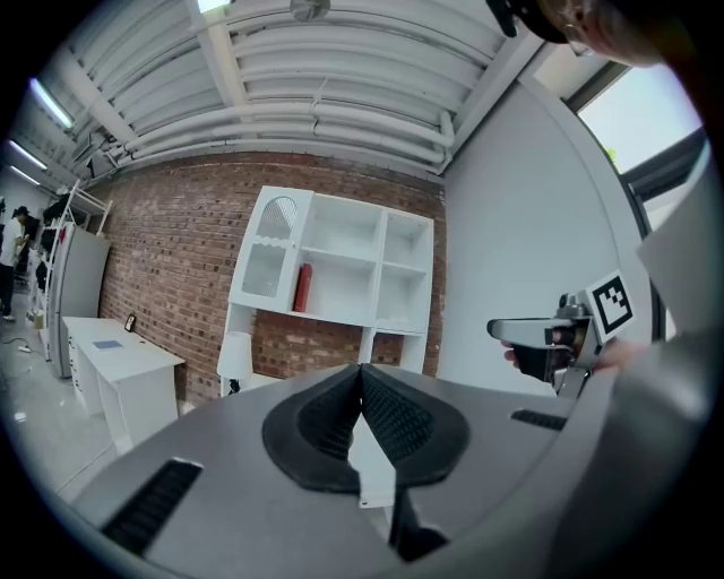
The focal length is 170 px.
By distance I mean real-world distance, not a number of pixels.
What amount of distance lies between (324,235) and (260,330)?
0.739m

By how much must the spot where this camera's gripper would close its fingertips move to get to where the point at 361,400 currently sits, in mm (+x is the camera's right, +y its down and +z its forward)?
(-8, 24, -8)

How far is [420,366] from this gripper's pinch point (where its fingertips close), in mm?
862

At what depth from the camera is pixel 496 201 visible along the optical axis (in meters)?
0.812

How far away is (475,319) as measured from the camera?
903 millimetres

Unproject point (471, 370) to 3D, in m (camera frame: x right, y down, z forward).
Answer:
(0.647, 0.495, 0.844)

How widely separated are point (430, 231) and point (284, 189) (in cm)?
85.8

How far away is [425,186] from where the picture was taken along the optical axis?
1.357m

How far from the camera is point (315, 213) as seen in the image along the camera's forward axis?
968mm

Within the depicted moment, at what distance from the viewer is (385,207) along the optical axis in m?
0.904

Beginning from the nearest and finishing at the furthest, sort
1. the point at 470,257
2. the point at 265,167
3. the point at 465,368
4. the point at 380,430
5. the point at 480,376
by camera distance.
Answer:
the point at 380,430 → the point at 480,376 → the point at 465,368 → the point at 470,257 → the point at 265,167

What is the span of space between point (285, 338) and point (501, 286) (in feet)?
4.239

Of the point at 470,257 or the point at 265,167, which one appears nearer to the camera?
the point at 470,257

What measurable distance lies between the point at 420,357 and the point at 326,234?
922mm

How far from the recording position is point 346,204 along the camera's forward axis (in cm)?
89.7

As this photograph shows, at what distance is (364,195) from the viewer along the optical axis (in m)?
1.235

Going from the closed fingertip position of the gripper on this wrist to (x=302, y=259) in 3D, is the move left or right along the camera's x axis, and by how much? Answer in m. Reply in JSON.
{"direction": "left", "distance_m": 0.315}

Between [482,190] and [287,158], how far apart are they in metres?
1.524

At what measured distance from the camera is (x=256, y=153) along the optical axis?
1.144 metres

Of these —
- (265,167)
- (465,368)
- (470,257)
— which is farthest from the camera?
(265,167)

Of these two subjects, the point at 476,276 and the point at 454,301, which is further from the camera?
the point at 454,301

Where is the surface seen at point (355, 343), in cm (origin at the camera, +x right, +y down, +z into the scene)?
(-3.5, 37.1, 107.9)

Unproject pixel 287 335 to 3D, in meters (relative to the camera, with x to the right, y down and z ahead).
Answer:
(-0.464, 0.311, 1.014)

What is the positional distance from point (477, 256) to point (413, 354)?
73.2 centimetres

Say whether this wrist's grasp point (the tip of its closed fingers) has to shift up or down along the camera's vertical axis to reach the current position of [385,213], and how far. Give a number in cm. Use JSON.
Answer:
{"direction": "up", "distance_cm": 46.2}

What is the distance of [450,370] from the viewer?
100.6 centimetres
